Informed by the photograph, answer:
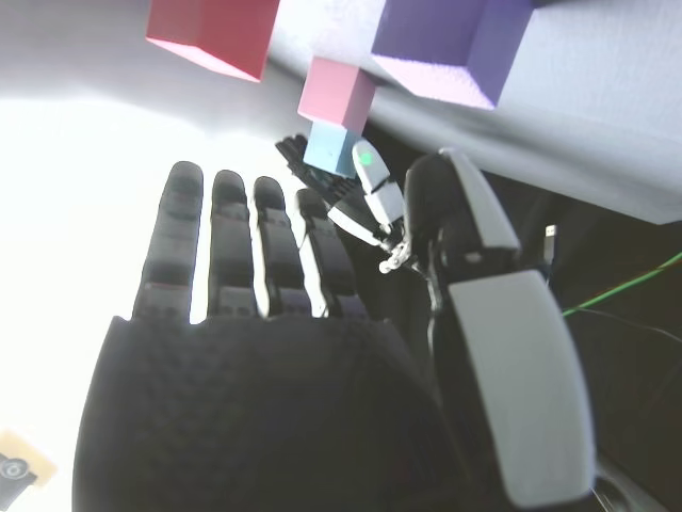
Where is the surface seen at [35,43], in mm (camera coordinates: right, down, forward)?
(-283, -214, 288)

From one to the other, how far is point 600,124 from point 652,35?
147 millimetres

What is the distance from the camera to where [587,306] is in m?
0.74

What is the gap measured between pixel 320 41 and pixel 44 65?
10.46 inches

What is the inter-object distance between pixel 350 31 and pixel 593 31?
0.631 ft

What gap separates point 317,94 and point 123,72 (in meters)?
0.21

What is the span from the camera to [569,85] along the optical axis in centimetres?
22.1

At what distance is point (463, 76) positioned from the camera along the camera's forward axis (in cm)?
13.7

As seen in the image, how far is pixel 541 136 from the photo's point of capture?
36.5 centimetres

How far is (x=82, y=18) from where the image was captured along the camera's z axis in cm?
30.7

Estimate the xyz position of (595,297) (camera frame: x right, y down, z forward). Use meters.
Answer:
(0.557, 0.049, 0.728)

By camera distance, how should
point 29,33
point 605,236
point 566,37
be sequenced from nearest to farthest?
point 566,37 → point 29,33 → point 605,236

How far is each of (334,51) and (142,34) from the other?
0.692 ft

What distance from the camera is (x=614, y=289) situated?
2.298 feet

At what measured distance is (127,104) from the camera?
36.8 cm

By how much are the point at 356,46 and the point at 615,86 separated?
0.706 ft

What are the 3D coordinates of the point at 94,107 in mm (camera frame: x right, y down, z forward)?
(-264, -179, 345)

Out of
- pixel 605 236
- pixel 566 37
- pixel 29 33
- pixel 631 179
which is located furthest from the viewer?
pixel 605 236

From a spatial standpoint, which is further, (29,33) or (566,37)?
(29,33)

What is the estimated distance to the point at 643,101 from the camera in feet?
0.66

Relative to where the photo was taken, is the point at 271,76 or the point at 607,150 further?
the point at 271,76

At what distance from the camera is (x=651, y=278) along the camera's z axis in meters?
0.65
